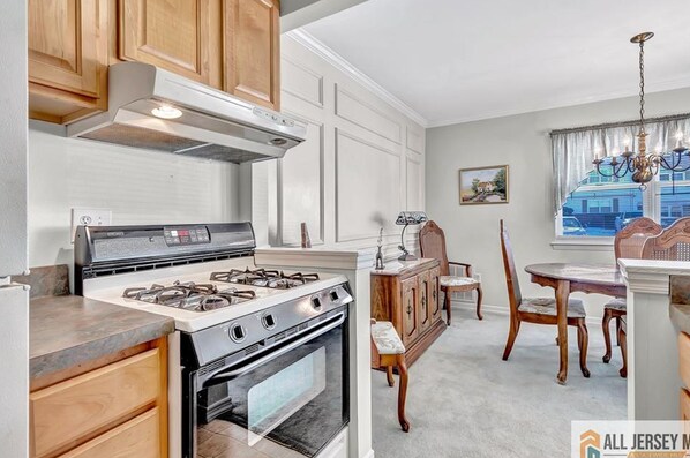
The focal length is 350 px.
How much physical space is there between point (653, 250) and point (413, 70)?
2323mm

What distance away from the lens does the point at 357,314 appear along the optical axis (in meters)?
1.60

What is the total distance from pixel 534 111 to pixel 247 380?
4.40m

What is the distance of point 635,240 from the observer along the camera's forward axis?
2.98 meters

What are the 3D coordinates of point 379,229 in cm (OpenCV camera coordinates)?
(35, 0, 358)

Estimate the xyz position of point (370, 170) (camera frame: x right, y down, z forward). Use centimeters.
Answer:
(26, -58, 344)

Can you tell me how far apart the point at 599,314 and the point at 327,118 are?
12.0ft

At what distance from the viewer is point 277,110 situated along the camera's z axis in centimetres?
174

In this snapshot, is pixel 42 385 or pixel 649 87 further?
pixel 649 87

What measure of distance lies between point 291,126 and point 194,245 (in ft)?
2.30

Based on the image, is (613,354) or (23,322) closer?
(23,322)

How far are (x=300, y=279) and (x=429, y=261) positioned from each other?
221cm

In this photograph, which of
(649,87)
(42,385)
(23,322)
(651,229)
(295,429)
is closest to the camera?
(23,322)

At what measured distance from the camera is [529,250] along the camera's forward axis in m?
4.21

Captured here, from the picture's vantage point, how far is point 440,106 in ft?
13.7

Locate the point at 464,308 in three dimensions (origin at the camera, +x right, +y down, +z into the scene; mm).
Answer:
(1575, 1046, 4580)

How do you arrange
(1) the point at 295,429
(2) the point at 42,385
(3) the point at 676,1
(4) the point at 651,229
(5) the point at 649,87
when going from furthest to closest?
(5) the point at 649,87 → (4) the point at 651,229 → (3) the point at 676,1 → (1) the point at 295,429 → (2) the point at 42,385

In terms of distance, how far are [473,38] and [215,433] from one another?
2895mm

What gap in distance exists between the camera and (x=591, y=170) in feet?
12.5

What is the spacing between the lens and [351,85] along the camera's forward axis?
314 cm

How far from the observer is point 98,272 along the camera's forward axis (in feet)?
4.19

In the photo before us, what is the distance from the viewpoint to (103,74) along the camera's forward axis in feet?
3.69

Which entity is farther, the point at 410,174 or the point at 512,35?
the point at 410,174
